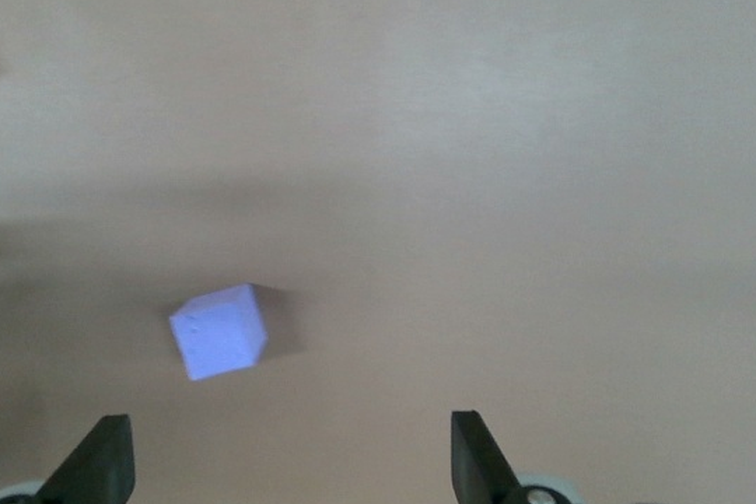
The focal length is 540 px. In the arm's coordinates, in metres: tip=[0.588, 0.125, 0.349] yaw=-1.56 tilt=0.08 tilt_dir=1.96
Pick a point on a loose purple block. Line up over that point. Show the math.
Loose purple block: pixel (219, 332)
Going straight down, the gripper lands at: (342, 230)
Error right in the image ≈ -0.105 m
Error up in the image ≈ -0.078 m
Image right, in the arm's axes = (cos(yaw), sin(yaw)) = (cos(-1.56), sin(-1.56)) = (0.011, -1.000)
Image up, in the arm's axes = (-sin(yaw), cos(yaw)) = (1.000, 0.011)
Move = error right × image right + error up × image up = -0.105 × (0.011, -1.000) + (-0.078) × (1.000, 0.011) = (-0.079, 0.104) m
Goal = tip + move = (0.588, 0.125) + (-0.079, 0.104) = (0.509, 0.229) m
Distance to move = √((-0.079)² + 0.104²) = 0.131 m
Lined up before the move (within 0.02 m)? 0.131 ≥ 0.02, so no
